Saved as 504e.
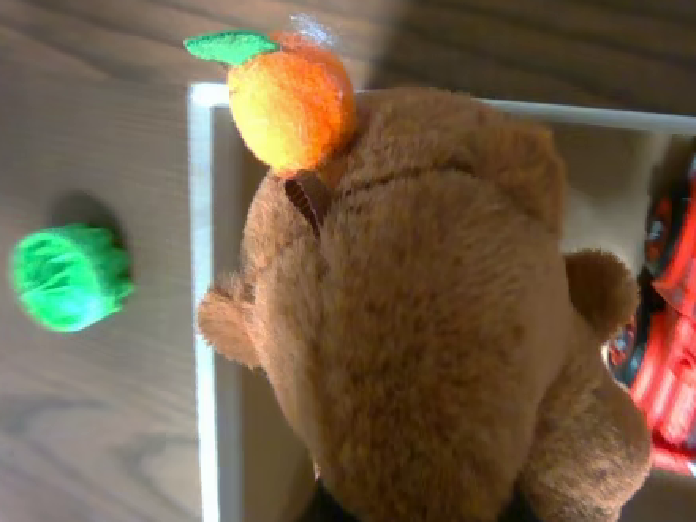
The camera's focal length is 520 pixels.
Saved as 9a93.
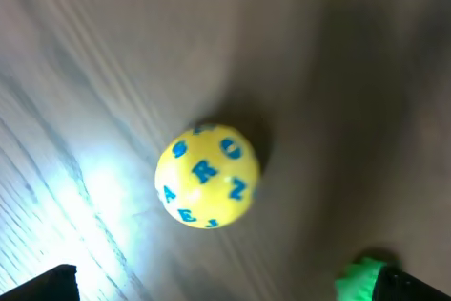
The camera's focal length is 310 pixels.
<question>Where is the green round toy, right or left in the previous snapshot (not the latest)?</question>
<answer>Left</answer>
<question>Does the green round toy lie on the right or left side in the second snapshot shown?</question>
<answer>Right</answer>
